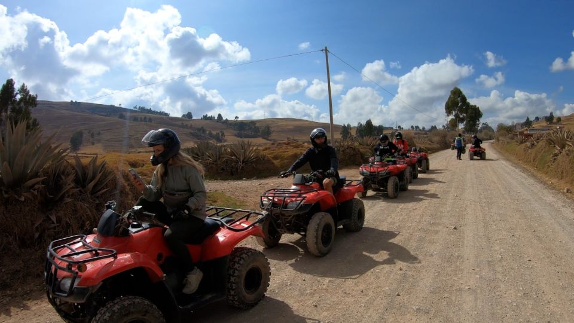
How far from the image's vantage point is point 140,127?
65.1 metres

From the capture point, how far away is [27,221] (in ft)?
17.3

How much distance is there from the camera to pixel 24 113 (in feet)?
73.4

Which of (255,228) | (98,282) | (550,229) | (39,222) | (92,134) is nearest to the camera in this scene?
(98,282)

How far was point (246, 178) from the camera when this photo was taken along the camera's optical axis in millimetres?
16984

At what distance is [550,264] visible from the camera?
505 cm

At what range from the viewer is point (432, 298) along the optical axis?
4.17 meters

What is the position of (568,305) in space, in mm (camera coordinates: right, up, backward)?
(3121, -1595, -3879)

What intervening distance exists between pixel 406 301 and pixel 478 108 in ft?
251

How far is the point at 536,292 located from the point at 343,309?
236 centimetres

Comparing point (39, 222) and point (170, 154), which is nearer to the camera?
point (170, 154)

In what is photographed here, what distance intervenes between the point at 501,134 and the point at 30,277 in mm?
65671

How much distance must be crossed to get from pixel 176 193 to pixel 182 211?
0.31 metres

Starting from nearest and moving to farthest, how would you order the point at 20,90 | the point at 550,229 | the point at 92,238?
the point at 92,238 < the point at 550,229 < the point at 20,90

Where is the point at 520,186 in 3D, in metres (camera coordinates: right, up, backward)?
(8.22, -0.87, -12.31)

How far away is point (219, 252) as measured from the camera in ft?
12.4

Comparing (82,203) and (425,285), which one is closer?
(425,285)

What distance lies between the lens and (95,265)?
2812 millimetres

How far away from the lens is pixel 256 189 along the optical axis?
41.9ft

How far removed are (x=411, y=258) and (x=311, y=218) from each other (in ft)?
5.53

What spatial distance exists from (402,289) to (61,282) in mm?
3732

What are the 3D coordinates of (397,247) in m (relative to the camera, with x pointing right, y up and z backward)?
(1.94, -1.51, -6.11)

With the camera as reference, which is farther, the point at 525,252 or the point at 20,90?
the point at 20,90
